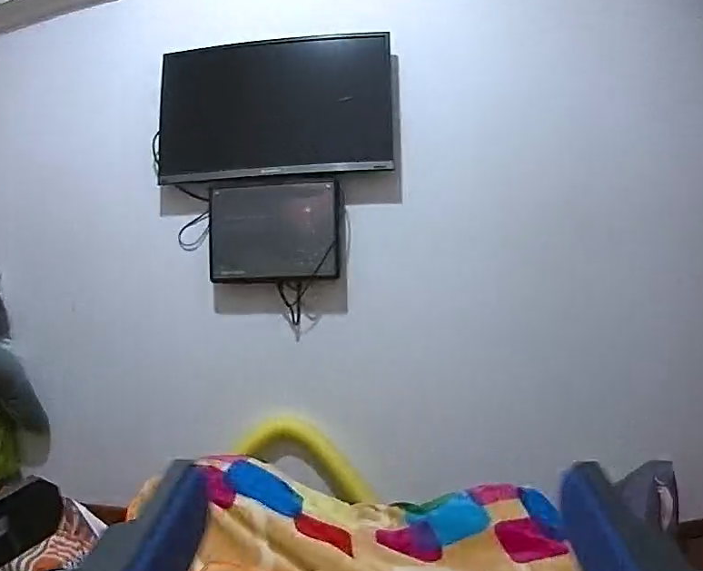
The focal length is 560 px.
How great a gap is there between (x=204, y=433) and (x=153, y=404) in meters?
0.197

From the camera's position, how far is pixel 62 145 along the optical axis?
175.7 cm

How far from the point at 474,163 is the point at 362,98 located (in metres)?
0.388

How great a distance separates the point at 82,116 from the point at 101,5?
1.447 feet

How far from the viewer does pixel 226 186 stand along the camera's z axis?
1634mm

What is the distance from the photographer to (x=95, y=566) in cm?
9.4

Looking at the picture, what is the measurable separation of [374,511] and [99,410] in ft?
3.808

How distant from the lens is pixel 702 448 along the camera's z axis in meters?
1.602

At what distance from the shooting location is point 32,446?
1.780 metres

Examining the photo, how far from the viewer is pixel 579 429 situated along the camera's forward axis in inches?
64.34

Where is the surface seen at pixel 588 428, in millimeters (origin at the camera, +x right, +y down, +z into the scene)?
(751, 449, 1631)

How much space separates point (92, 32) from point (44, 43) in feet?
0.721

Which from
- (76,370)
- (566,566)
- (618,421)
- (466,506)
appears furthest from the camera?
(76,370)

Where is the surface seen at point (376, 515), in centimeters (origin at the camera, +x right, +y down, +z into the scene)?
(4.5, 44.1, 101.7)

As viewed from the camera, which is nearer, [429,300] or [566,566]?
[566,566]

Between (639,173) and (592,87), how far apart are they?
31.7 cm

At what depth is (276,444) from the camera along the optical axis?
1.673 meters

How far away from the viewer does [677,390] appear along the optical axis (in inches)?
63.26

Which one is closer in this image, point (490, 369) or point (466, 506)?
point (466, 506)

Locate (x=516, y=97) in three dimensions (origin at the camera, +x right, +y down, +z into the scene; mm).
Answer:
(506, -594, 1634)

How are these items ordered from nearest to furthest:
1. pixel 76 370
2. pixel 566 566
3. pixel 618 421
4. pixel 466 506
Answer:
1. pixel 566 566
2. pixel 466 506
3. pixel 618 421
4. pixel 76 370

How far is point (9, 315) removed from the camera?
69.96 inches
